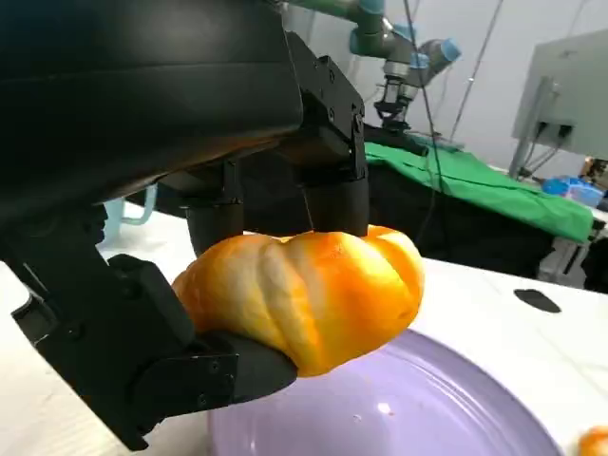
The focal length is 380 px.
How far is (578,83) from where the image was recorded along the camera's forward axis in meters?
1.12

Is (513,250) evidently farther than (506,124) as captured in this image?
No

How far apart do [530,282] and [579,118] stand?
2.670ft

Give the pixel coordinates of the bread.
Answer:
[309, 294]

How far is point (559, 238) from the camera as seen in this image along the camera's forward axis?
2.568 feet

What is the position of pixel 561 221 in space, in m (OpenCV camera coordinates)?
(0.522, -0.016, 0.765)

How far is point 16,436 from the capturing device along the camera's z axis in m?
0.17

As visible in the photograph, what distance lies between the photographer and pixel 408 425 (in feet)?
0.79

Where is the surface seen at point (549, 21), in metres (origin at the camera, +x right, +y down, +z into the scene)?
(1.132, -0.984, 1.740)

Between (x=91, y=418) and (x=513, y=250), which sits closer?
(x=91, y=418)

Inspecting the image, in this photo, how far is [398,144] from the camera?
3.437 ft

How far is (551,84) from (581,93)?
0.408ft

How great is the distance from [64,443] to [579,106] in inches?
55.37

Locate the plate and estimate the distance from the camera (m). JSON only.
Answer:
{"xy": [427, 418], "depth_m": 0.249}

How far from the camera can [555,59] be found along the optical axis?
1228 mm

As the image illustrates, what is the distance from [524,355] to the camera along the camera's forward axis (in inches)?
14.54

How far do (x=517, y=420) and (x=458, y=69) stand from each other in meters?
1.97

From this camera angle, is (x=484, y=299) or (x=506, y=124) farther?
(x=506, y=124)

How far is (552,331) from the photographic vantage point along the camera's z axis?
43.9 centimetres
